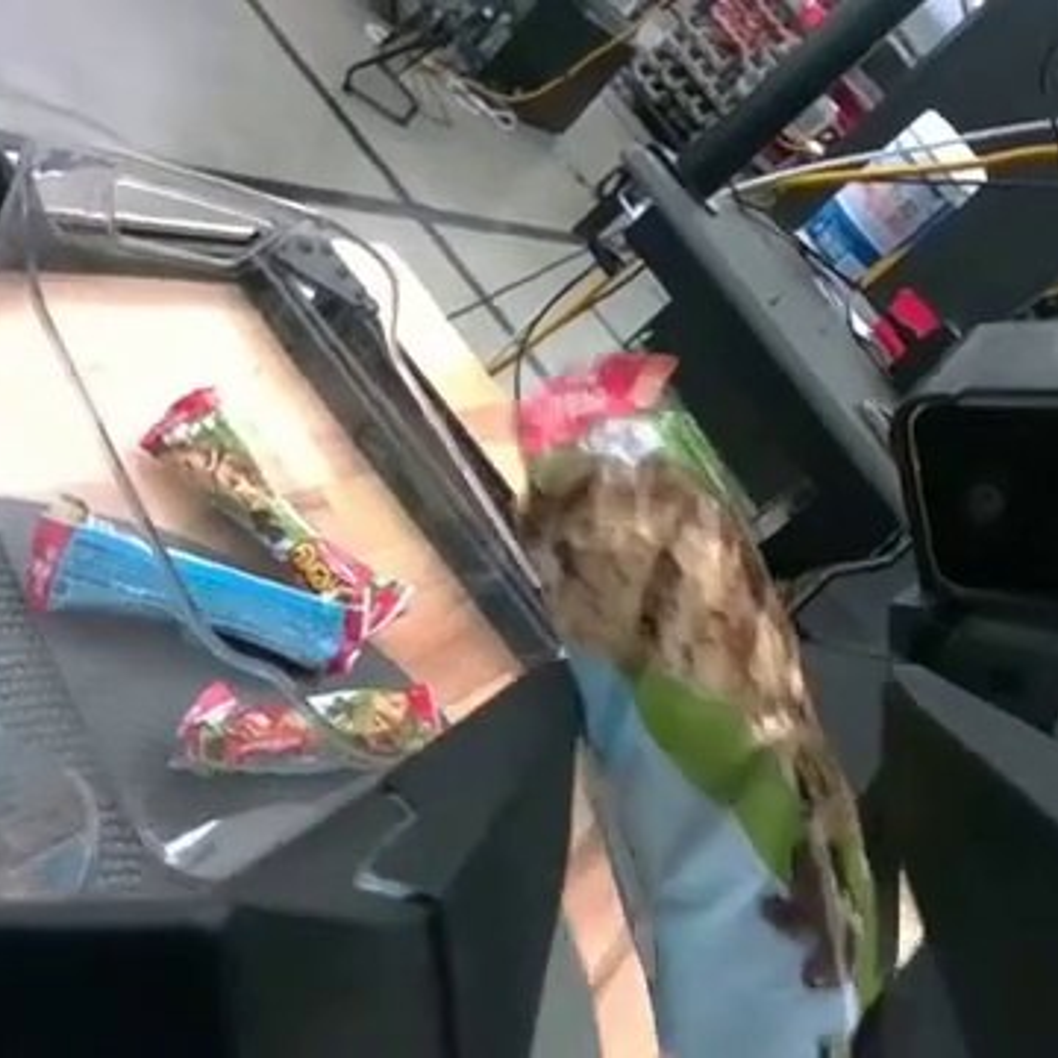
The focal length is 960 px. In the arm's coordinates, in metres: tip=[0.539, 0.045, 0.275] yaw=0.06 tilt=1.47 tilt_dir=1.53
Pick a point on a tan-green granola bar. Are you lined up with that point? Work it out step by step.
Tan-green granola bar: pixel (680, 636)
Going straight down, the gripper lands at: (731, 703)
Error right in the image ≈ -0.013 m
Error up in the image ≈ -0.004 m
Image right, in the arm's axes = (cos(yaw), sin(yaw)) = (cos(0.06), sin(0.06)) = (0.998, 0.060)
Image up, in the arm's axes = (-sin(yaw), cos(yaw)) = (-0.060, 0.998)
Move = error right × image right + error up × image up = -0.013 × (0.998, 0.060) + (-0.004) × (-0.060, 0.998) = (-0.013, -0.005) m
Target = tip + move = (0.539, 0.045) + (-0.013, -0.005) = (0.526, 0.040) m
Length of the move = √((-0.013)² + (-0.005)²) = 0.014 m
Lined up (within 0.02 m)? 0.014 < 0.02, so yes
